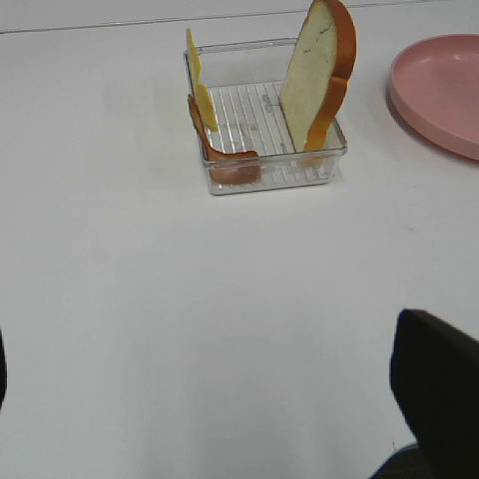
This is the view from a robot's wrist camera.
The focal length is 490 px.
Relative to the jaws, the side-to-side position of the bread slice seen at (322, 60) is 4.6 inches to the right.
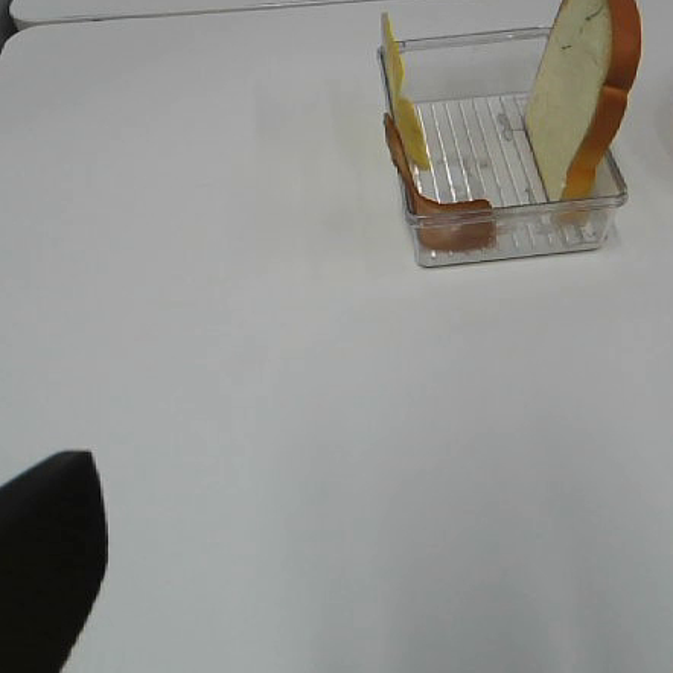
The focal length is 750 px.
Relative to the jaws, the side-to-side position of the bread slice seen at (590, 61) is 4.6 inches to the right.
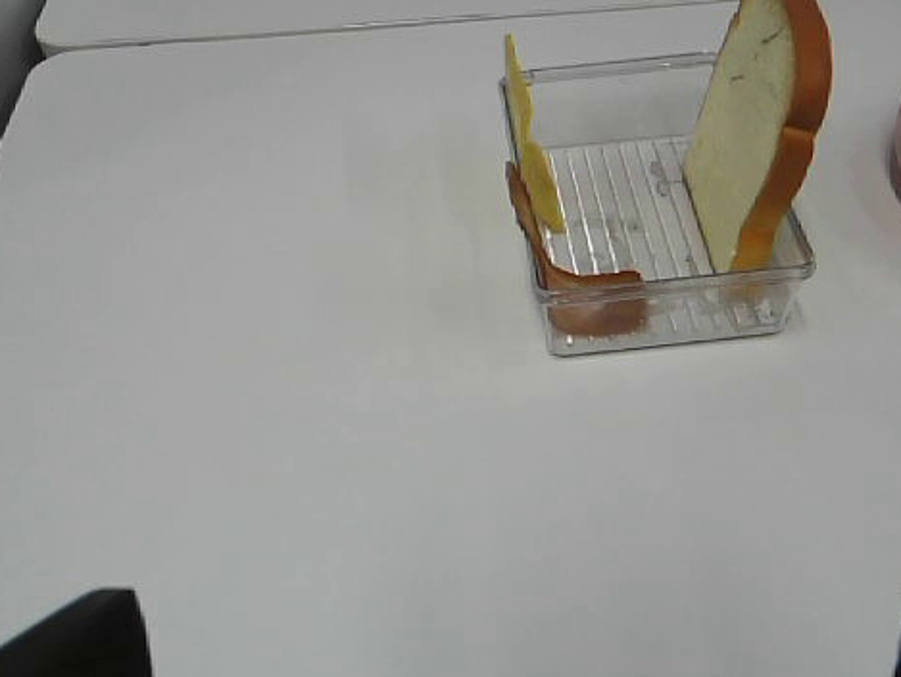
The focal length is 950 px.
Relative to the jaws, the side-to-side position of the bread slice seen at (767, 95) is 4.7 inches to the right.
